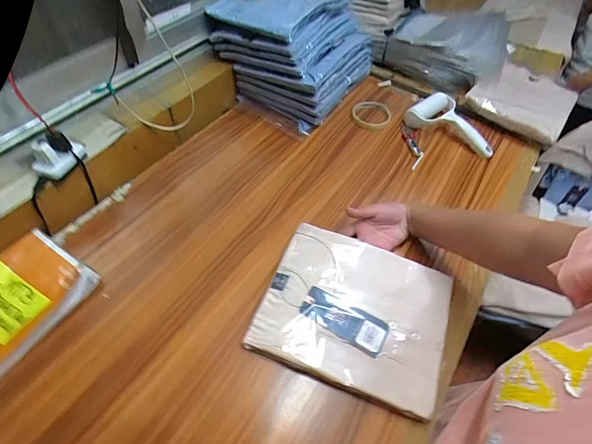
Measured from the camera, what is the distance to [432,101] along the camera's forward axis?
2.664 ft

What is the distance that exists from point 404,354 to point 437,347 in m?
0.049

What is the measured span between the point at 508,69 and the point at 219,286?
872mm

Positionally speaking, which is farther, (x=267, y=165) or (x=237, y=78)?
(x=237, y=78)

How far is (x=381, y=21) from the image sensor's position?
34.03 inches

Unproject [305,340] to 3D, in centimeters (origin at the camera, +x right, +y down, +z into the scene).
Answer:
(1.2, 15.9, 46.5)

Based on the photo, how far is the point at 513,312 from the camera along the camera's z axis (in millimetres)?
991

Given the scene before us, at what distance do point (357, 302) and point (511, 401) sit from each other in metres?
0.267

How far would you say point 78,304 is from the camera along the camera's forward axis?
19.46 inches

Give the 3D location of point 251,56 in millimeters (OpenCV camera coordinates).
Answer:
(-92, -339, 714)

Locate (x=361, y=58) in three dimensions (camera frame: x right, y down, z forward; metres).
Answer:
(0.153, -0.382, 0.811)

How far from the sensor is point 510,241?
42.4 cm

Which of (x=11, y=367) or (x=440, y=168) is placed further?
(x=440, y=168)

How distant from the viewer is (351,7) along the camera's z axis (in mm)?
809

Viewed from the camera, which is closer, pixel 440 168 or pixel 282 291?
pixel 282 291

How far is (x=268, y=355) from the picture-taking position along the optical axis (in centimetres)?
46.9

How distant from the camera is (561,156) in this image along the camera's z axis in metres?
1.054

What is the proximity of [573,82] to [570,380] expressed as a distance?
1.240 meters

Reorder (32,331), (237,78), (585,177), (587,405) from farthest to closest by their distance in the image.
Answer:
(585,177) → (237,78) → (32,331) → (587,405)

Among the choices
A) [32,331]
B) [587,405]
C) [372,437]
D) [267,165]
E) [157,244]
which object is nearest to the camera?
[587,405]

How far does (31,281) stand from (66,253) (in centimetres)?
5.8

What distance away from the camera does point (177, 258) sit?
557mm

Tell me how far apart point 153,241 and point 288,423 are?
34.4 cm
